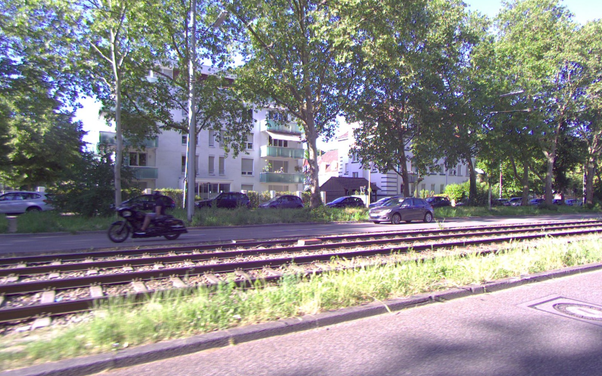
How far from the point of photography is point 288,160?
1800 inches

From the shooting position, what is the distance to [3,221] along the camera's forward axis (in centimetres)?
1557

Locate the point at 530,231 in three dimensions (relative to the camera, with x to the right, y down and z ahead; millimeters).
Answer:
(9925, 1818, 16100)

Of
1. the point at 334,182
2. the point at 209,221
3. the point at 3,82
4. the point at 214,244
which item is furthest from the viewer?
the point at 334,182

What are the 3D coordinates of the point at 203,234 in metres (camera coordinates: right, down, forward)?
(-3.70, 1.71, 14.02)

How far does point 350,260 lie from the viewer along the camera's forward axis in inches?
357

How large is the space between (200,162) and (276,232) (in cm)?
2729

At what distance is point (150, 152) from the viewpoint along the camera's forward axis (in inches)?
1461

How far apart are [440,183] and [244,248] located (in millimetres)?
55992

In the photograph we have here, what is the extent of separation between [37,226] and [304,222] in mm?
12406

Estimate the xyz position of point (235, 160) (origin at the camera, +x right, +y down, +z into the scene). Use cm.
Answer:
(-748, -297, 4193)

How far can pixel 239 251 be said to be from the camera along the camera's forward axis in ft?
30.4

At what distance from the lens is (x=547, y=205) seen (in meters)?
37.7

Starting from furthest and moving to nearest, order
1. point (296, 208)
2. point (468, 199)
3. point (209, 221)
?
1. point (468, 199)
2. point (296, 208)
3. point (209, 221)

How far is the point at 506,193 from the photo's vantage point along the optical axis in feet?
223

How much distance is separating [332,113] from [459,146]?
50.5 feet

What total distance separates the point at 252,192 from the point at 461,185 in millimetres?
37150

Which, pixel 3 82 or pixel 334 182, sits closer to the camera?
pixel 3 82

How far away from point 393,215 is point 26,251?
55.1 ft

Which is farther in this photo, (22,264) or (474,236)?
(474,236)

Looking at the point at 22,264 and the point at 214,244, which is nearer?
the point at 22,264

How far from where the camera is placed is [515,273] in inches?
257

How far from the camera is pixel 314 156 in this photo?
76.0 ft
